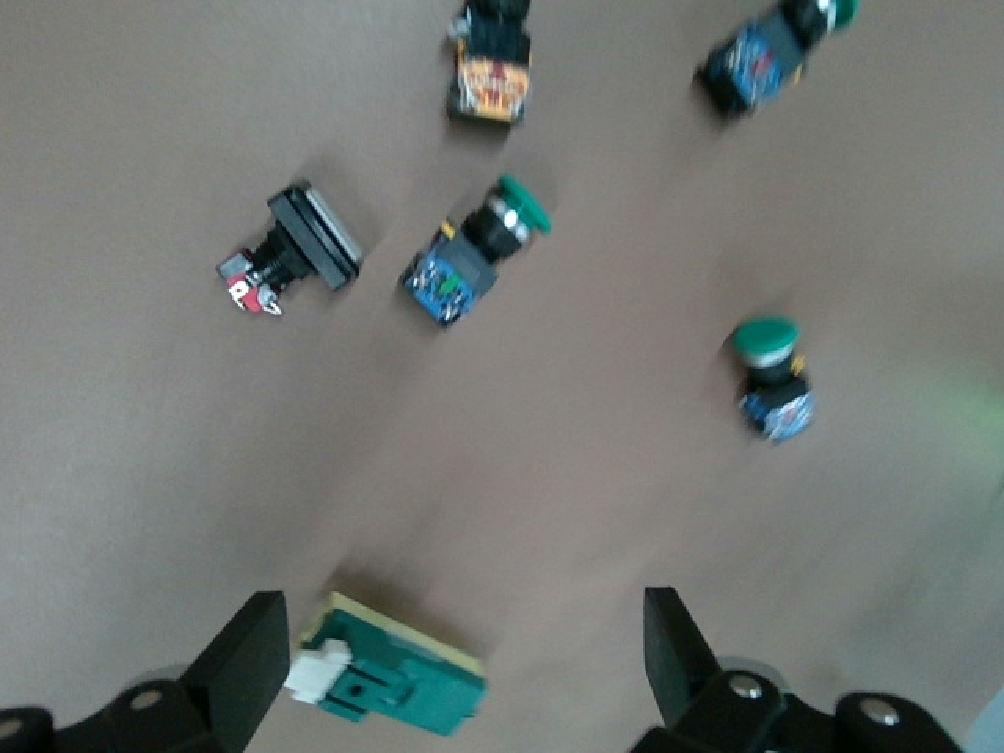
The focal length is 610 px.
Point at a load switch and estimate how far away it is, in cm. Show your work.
Pixel: (394, 683)
Edge pixels: (372, 711), (411, 628)
Size in the image = √((411 − 372)² + (711 − 628)²) = 92 px
True size ≈ 5.3 cm
Depth = focal length × true size / size in the image = 610 × 5.3 / 92 = 35.1 cm
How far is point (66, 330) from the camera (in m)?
0.290
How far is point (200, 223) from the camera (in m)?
0.292
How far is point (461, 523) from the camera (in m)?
0.383
